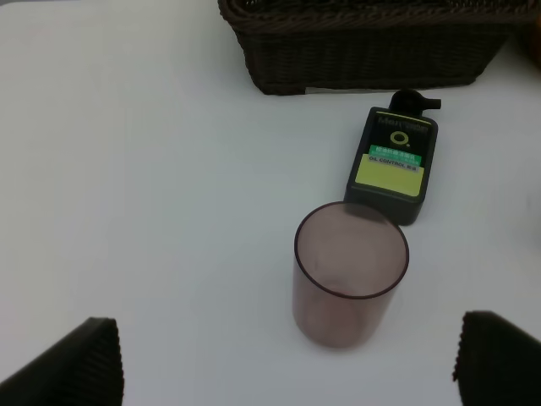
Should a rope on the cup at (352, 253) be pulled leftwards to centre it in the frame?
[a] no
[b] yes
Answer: [b] yes
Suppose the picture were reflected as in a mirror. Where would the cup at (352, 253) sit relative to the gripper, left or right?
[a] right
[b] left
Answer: [b] left
